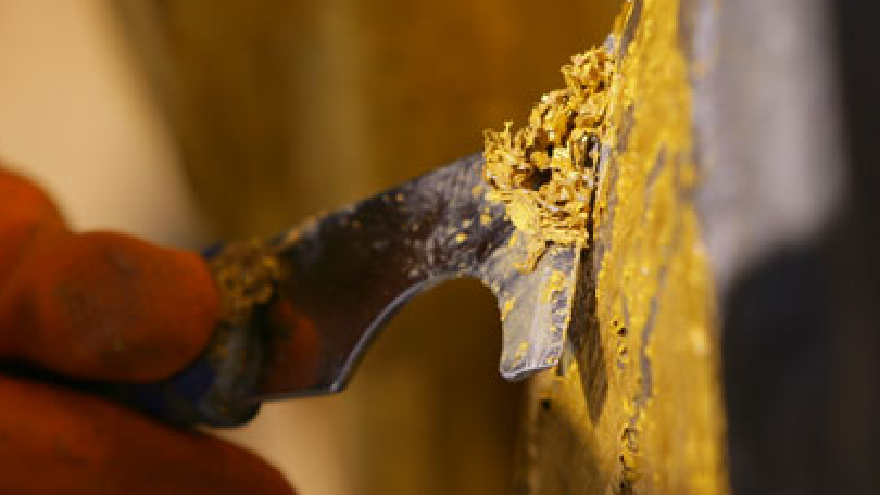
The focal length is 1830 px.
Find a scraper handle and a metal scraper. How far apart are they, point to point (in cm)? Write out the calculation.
Scraper handle: pixel (205, 378), depth ≈ 28.9 cm
Metal scraper: pixel (363, 298), depth ≈ 27.5 cm
Gap in the image plane ≈ 3.0 cm
Depth gap = 28.9 - 27.5 = 1.4 cm
Distance = √(gap in the image plane² + depth gap²) = √(3.0² + 1.4²) = 3.3 cm
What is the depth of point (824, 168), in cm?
19.4
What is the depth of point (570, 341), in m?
0.246
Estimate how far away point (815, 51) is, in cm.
19.6
